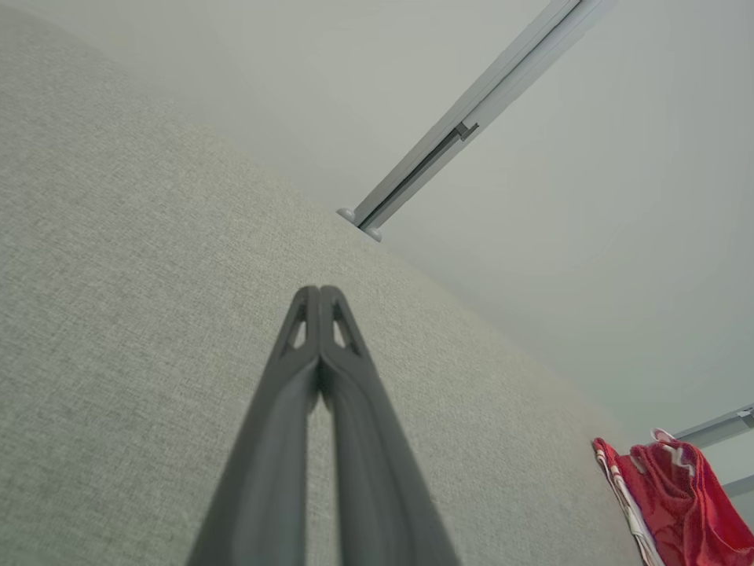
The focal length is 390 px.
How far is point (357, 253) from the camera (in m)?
0.397
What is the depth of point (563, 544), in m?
0.295
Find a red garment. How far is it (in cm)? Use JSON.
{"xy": [704, 537], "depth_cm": 33.4}
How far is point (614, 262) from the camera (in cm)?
74.9
